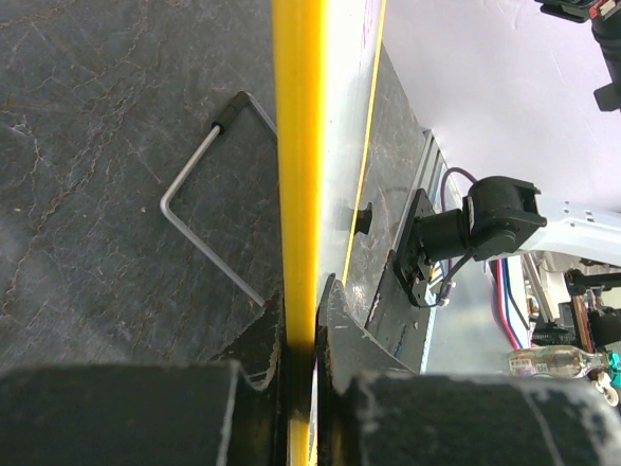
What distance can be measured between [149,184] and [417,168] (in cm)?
51.0

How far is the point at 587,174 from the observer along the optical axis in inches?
29.26

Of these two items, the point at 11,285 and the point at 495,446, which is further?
the point at 11,285

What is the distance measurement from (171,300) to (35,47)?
0.14m

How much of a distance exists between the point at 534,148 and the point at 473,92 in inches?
6.12

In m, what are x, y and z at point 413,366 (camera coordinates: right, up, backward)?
(0.116, -0.151, -0.465)

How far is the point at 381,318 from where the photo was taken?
43.7 centimetres

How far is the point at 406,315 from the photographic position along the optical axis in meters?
0.49

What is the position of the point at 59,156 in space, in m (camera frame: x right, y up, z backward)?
(-0.122, 0.037, -0.200)

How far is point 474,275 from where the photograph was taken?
2.592 ft

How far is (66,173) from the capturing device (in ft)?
0.66

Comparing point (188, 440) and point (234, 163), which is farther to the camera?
point (234, 163)

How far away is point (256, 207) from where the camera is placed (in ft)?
1.03

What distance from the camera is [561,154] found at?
740mm

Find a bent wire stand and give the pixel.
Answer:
(200, 150)

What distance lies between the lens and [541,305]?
55.25 inches

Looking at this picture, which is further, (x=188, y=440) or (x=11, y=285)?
(x=11, y=285)

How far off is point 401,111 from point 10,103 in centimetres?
58.1
